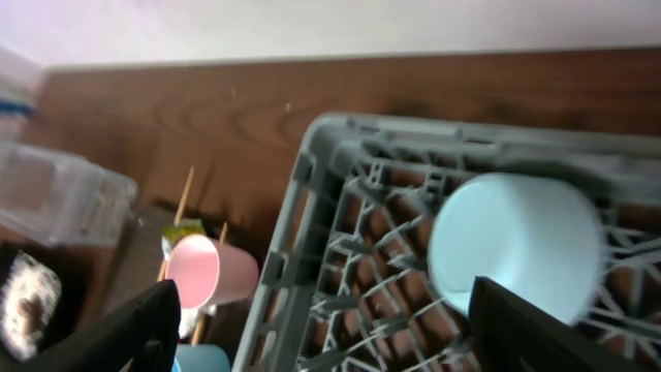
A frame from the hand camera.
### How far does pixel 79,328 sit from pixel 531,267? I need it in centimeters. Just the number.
64.7

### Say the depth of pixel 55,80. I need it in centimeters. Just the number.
83.6

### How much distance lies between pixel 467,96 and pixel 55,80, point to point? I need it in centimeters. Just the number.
97.7

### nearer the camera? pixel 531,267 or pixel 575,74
pixel 531,267

